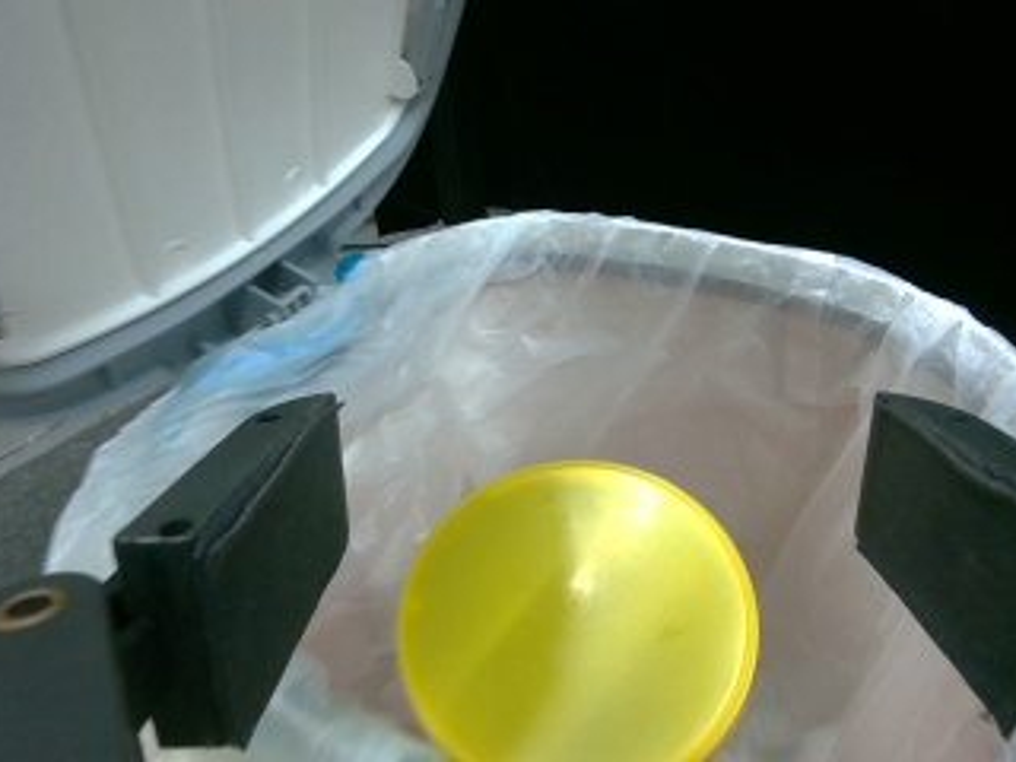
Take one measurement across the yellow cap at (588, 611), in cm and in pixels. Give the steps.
Actual size ≈ 7.1 cm
Endpoints: (398, 611), (757, 611)
Size in pixels = 757 - 398 = 359 px
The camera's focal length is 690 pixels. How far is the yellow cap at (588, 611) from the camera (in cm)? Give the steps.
Distance from the camera = focal length * actual size / size in pixels = 690 * 7.1 / 359 = 13.6 cm
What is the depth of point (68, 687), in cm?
5.1
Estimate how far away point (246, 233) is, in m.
0.190
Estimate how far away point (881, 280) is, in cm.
21.4
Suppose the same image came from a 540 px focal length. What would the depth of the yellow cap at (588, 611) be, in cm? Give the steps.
Distance from the camera = focal length * actual size / size in pixels = 540 * 7.1 / 359 = 10.7 cm
